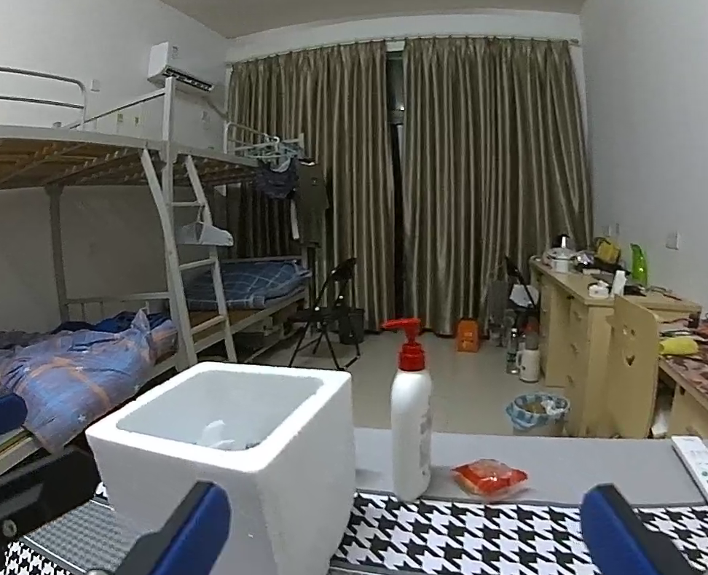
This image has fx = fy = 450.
Q1. What's the depth of the surface at [433, 248] in this frame? Tell me briefly.
A1. The surface at [433, 248] sits about 12.8 ft away.

Q2. Looking at this photo, is the surface at [500, 329] or the surface at [68, 137] farther from where the picture was taken? Tell me briefly.
A2. My answer is the surface at [500, 329].

Q3. Say which is more distant from the camera: the surface at [646, 365] or the surface at [598, 170]. Tell me briefly.
A3. The surface at [598, 170], it's more distant.

Q4. For the surface at [604, 66] and the surface at [405, 524], which is farther from the camera? Tell me briefly.
A4. The surface at [604, 66], by depth.

Q5. Measure how far the surface at [598, 170] and the surface at [500, 329] are from each other. Tell me briefly.
A5. 5.2 ft

